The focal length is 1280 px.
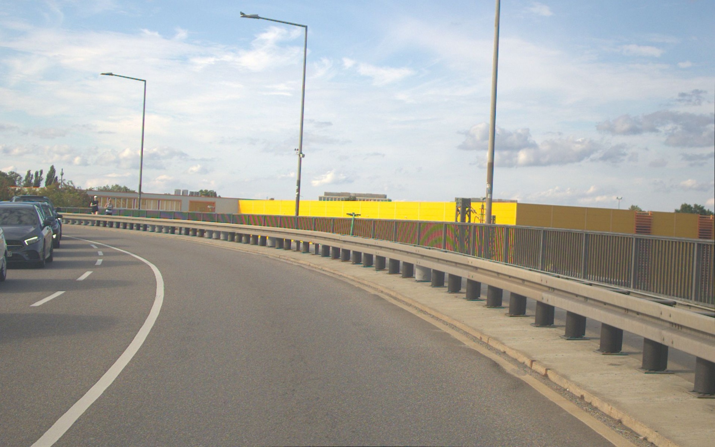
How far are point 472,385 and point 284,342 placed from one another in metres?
3.37

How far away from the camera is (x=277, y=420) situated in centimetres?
890

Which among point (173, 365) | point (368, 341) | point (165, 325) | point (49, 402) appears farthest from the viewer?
point (165, 325)

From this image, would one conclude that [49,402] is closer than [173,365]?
Yes

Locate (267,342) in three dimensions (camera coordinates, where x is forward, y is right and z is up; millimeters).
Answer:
(13791, -948, -1320)

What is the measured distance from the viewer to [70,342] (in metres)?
13.5

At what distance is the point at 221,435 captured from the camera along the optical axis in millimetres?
8323

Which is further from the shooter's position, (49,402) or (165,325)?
(165,325)

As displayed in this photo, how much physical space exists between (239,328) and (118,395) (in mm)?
5397

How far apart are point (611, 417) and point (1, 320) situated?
9.21m

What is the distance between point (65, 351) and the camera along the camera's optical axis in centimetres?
1274

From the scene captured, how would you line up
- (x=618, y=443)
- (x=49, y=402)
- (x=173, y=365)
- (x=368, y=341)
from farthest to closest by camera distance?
1. (x=368, y=341)
2. (x=173, y=365)
3. (x=49, y=402)
4. (x=618, y=443)

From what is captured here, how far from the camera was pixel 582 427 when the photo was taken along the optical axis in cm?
878

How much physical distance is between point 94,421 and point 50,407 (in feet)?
2.70

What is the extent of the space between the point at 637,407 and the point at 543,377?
6.99 feet

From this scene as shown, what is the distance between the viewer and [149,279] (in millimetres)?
24666

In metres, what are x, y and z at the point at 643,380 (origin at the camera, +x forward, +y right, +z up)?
(10.56, 2.39, -1.33)

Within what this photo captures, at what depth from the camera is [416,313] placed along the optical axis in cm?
1757

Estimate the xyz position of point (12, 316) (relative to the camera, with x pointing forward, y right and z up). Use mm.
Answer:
(16667, -4482, -1259)

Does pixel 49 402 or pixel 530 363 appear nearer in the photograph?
pixel 49 402

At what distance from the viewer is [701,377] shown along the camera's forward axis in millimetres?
10749

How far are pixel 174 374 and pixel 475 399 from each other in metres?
2.77

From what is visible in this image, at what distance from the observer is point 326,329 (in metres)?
15.3
